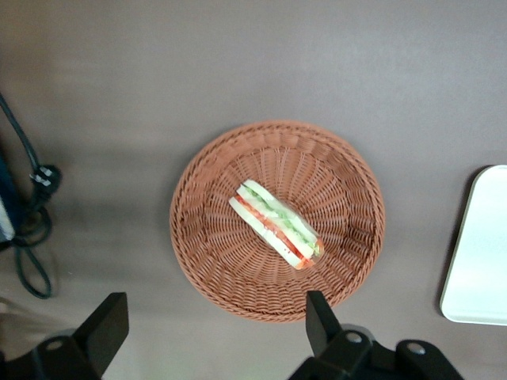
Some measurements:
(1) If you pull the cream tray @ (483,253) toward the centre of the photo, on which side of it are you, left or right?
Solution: left
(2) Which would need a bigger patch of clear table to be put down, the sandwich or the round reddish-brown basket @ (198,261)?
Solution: the round reddish-brown basket
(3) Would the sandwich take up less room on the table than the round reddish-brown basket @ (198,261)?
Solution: yes
